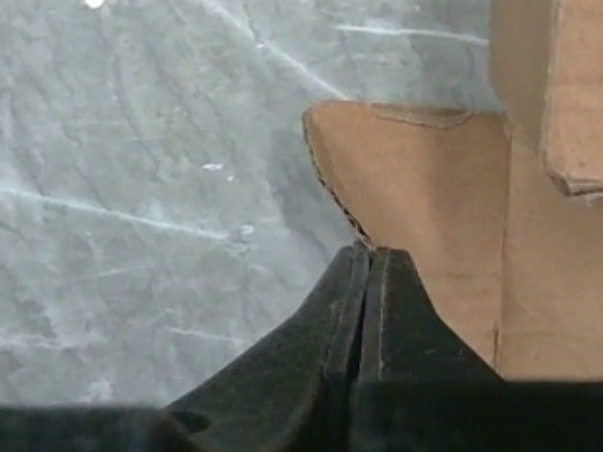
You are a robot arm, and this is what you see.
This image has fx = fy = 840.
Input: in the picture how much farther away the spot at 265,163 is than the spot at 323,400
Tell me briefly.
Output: About 9.6 cm further away.
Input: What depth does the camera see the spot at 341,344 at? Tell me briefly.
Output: 9.8 cm from the camera.
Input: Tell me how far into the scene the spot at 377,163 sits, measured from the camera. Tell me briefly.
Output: It's about 17.1 cm away.
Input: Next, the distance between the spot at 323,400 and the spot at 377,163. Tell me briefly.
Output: Just about 9.6 cm.
